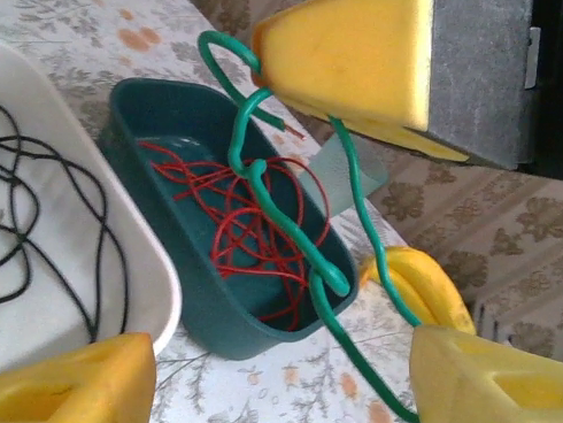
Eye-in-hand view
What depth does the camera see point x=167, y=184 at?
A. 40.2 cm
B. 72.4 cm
A.
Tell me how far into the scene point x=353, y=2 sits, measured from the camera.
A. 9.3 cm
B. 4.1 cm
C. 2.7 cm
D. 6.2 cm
A.
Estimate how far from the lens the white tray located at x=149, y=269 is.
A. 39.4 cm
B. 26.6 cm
B.
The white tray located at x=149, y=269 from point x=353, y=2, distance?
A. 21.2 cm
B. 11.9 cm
A.
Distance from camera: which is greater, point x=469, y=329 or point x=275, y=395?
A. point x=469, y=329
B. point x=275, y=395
A.
